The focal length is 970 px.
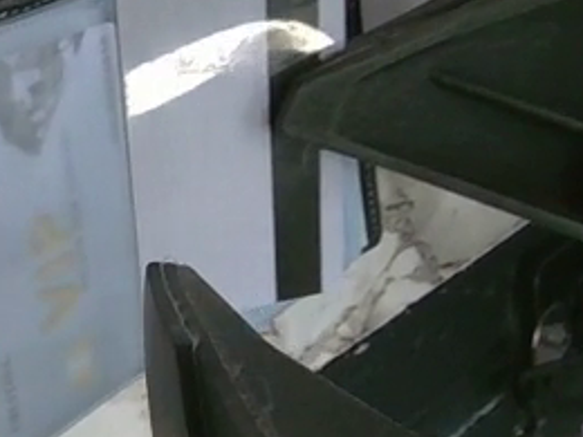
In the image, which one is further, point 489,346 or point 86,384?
point 489,346

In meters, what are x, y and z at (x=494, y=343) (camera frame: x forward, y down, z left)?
(0.405, 0.048, -0.075)

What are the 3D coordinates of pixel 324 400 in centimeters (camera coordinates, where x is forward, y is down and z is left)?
(9.6, 1.7, -0.3)

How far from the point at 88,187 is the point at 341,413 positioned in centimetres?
13.0

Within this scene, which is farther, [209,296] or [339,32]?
[339,32]

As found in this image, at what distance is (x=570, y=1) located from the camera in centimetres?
23.2

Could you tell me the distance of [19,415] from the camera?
0.690 ft

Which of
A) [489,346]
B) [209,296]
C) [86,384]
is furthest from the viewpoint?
[489,346]

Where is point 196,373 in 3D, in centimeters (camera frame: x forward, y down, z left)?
(10.6, 1.7, 1.0)

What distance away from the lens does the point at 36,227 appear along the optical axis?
0.20 metres

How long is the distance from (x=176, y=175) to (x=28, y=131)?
44 mm

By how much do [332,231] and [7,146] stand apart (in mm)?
93

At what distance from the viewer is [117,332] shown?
0.23m

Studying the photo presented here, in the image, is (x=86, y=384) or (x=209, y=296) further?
(x=86, y=384)

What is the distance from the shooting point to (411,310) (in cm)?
35.3

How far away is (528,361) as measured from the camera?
0.41 metres

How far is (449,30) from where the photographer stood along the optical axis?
228 mm

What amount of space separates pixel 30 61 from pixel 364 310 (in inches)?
6.60

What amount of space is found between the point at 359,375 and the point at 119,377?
12.1 centimetres

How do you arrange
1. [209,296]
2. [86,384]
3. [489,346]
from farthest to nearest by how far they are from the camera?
1. [489,346]
2. [86,384]
3. [209,296]

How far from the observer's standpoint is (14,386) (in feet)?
0.68

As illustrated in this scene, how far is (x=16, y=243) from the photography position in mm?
198

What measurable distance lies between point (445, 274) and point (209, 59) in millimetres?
168
